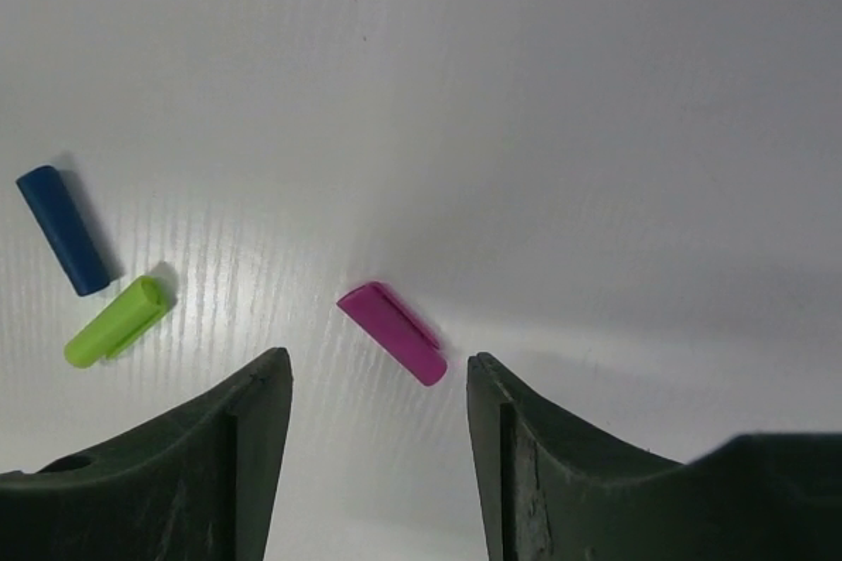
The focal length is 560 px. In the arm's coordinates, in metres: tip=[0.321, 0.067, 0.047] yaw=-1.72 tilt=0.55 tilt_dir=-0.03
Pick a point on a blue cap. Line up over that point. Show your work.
Blue cap: pixel (43, 188)
Spot straight below the gripper: (398, 311)
Error right in the image ≈ -0.110 m
Error up in the image ≈ 0.039 m
Image right, in the arm's axes = (cos(yaw), sin(yaw)) = (cos(-1.72), sin(-1.72)) = (-0.149, -0.989)
Image up, in the arm's axes = (-sin(yaw), cos(yaw)) = (0.989, -0.149)
Move = error right · image right + error up · image up = -0.110 · (-0.149, -0.989) + 0.039 · (0.989, -0.149) = (0.055, 0.103) m
Goal = tip + move = (0.321, 0.067) + (0.055, 0.103) = (0.376, 0.170) m
Length of the move = √(0.055² + 0.103²) = 0.117 m
Already lined up (within 0.02 m)? 0.117 ≥ 0.02, so no
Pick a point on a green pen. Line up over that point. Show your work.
Green pen: pixel (140, 305)
Spot straight below the gripper: (398, 311)
Error right in the image ≈ -0.084 m
Error up in the image ≈ 0.001 m
Image right, in the arm's axes = (cos(yaw), sin(yaw)) = (cos(-1.72), sin(-1.72)) = (-0.149, -0.989)
Image up, in the arm's axes = (-sin(yaw), cos(yaw)) = (0.989, -0.149)
Move = error right · image right + error up · image up = -0.084 · (-0.149, -0.989) + 0.001 · (0.989, -0.149) = (0.014, 0.083) m
Goal = tip + move = (0.321, 0.067) + (0.014, 0.083) = (0.335, 0.150) m
Length of the move = √(0.014² + 0.083²) = 0.084 m
Already lined up (within 0.02 m)? 0.084 ≥ 0.02, so no
